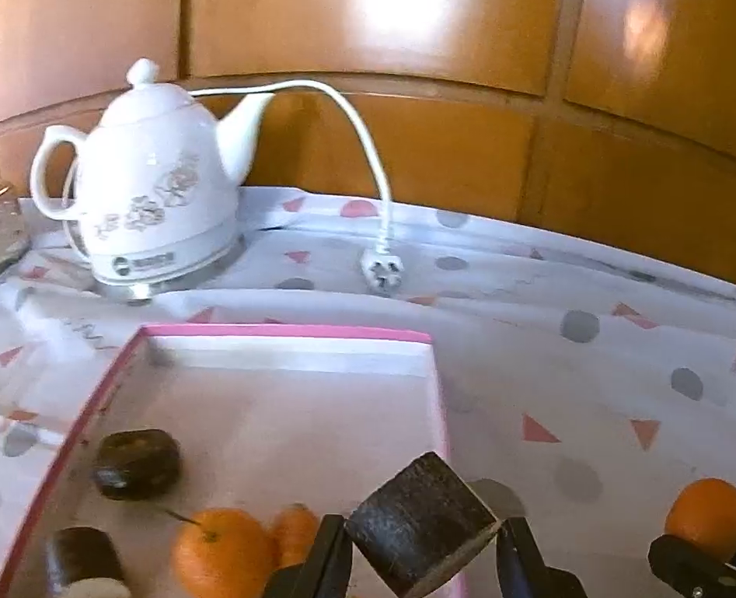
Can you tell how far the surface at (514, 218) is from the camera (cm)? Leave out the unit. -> 47.9
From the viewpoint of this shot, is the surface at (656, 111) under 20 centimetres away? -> No.
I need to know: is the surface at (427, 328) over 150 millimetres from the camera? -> Yes.
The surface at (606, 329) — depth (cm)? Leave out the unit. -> 33.0
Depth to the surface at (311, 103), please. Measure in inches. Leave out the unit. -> 18.1
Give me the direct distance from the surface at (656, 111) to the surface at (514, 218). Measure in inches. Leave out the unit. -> 7.6
